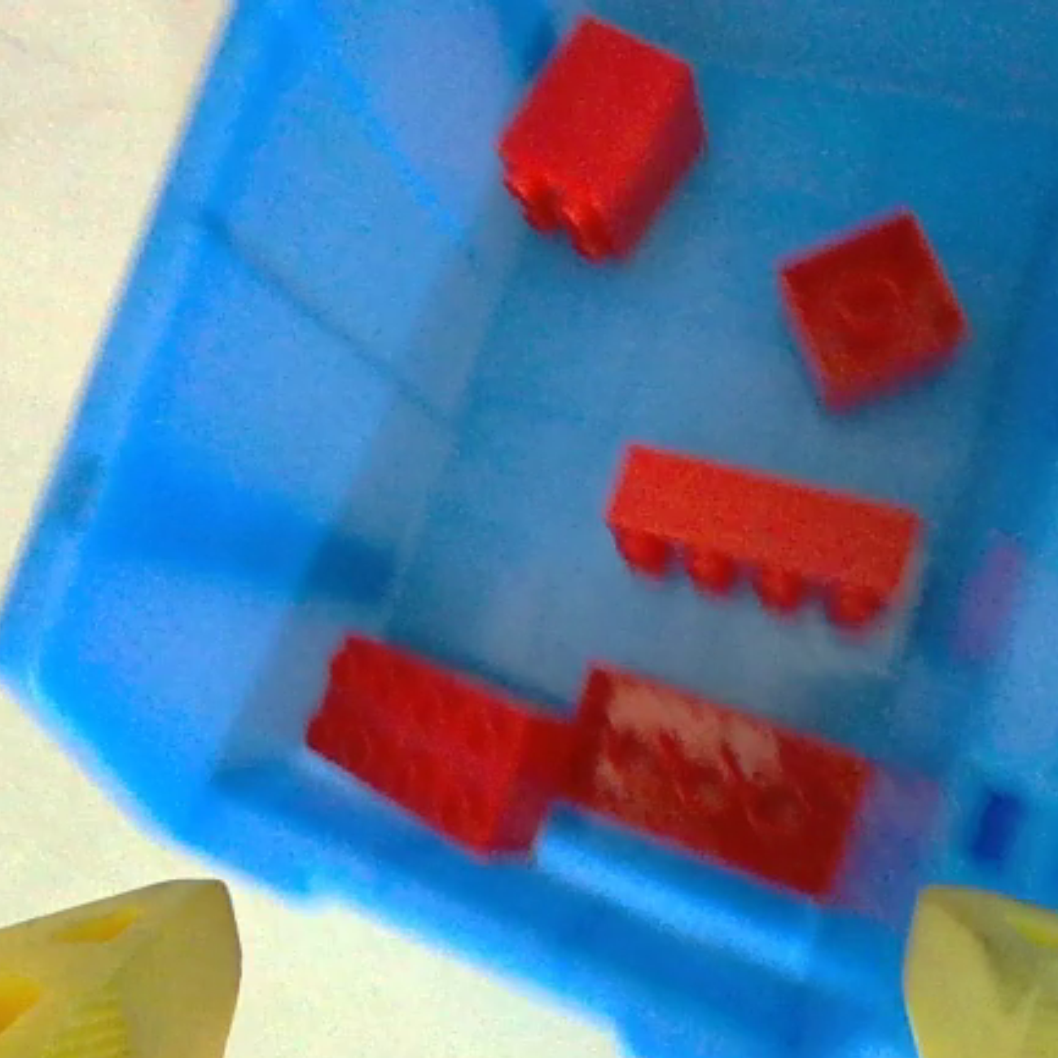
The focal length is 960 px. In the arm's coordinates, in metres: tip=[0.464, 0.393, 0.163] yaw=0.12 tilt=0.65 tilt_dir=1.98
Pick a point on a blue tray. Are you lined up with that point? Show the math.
Blue tray: pixel (367, 397)
Going straight down, the gripper lands at: (690, 826)
Error right in the image ~ -0.066 m
Error up in the image ~ 0.093 m
Image right, in the arm's axes = (cos(yaw), sin(yaw)) = (cos(0.12), sin(0.12)) = (0.993, 0.120)
Image up, in the arm's axes = (-sin(yaw), cos(yaw)) = (-0.120, 0.993)
Move = error right * image right + error up * image up = -0.066 * (0.993, 0.120) + 0.093 * (-0.120, 0.993) = (-0.077, 0.084) m
Goal = tip + move = (0.464, 0.393) + (-0.077, 0.084) = (0.387, 0.477) m
Length of the move = sqrt((-0.077)**2 + 0.084**2) = 0.114 m
Lined up (within 0.02 m)? 0.114 >= 0.02, so no
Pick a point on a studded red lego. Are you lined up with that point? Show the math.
Studded red lego: pixel (602, 140)
Going straight down, the gripper lands at: (690, 826)
Error right in the image ~ -0.016 m
Error up in the image ~ 0.153 m
Image right, in the arm's axes = (cos(yaw), sin(yaw)) = (cos(0.12), sin(0.12)) = (0.993, 0.120)
Image up, in the arm's axes = (-sin(yaw), cos(yaw)) = (-0.120, 0.993)
Move = error right * image right + error up * image up = -0.016 * (0.993, 0.120) + 0.153 * (-0.120, 0.993) = (-0.034, 0.150) m
Goal = tip + move = (0.464, 0.393) + (-0.034, 0.150) = (0.430, 0.543) m
Length of the move = sqrt((-0.034)**2 + 0.150**2) = 0.154 m
Lined up (within 0.02 m)? 0.154 >= 0.02, so no
